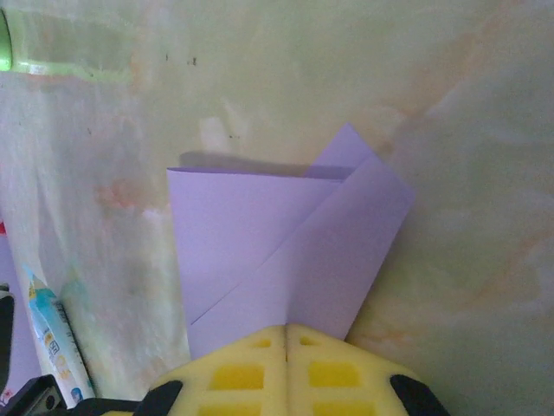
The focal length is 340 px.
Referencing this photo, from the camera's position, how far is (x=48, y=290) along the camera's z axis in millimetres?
313

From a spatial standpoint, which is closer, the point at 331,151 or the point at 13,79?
the point at 331,151

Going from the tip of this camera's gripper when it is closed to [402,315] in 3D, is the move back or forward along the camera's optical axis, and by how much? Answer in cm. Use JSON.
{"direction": "back", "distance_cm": 2.2}

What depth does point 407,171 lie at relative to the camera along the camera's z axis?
6.4 centimetres

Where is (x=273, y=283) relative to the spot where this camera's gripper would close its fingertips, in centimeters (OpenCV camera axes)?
(-0.3, -1.5, 0.1)

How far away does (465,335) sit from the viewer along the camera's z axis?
0.204ft

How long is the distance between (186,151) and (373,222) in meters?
0.073

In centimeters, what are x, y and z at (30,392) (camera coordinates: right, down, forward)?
(-11.4, 8.4, 15.4)

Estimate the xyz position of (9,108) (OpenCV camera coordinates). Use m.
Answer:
(-0.265, -0.098, 0.327)

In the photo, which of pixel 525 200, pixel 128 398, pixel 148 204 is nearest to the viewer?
pixel 525 200

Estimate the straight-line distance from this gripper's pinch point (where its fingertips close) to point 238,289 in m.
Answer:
0.023

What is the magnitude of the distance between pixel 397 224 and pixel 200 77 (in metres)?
0.074

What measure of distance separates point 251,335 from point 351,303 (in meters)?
0.026

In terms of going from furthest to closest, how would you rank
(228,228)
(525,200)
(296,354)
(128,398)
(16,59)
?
(16,59) → (128,398) → (228,228) → (296,354) → (525,200)

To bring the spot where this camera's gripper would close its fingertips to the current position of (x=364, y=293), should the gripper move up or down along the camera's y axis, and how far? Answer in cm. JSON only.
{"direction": "up", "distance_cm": 1.8}

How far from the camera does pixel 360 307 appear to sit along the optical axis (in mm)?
77

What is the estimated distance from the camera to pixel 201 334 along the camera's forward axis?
5.09 inches

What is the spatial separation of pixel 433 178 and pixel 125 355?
0.216 meters

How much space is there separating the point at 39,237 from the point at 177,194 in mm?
300

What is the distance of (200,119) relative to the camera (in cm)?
10.8

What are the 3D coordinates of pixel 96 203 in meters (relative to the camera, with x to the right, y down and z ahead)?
(-0.106, -0.003, 0.193)

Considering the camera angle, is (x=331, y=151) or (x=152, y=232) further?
(x=152, y=232)

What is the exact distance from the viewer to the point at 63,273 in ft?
0.948

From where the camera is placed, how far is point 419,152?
6.2 centimetres

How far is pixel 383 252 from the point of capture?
70 millimetres

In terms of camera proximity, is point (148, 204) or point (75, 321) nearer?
point (148, 204)

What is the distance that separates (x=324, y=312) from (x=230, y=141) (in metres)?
0.054
